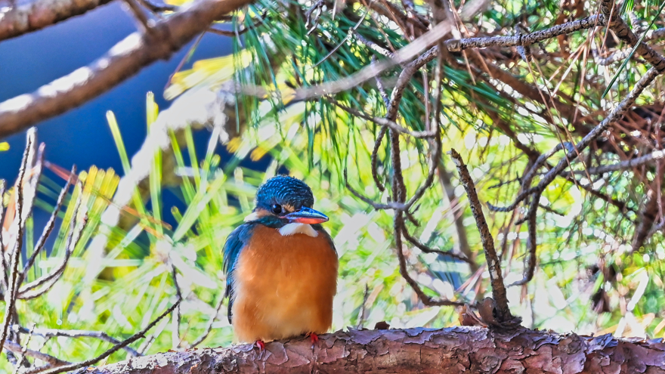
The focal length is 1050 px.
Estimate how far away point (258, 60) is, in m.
0.850
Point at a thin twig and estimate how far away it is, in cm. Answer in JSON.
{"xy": [484, 239], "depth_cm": 69.9}
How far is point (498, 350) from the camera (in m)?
0.733
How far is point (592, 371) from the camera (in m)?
0.718
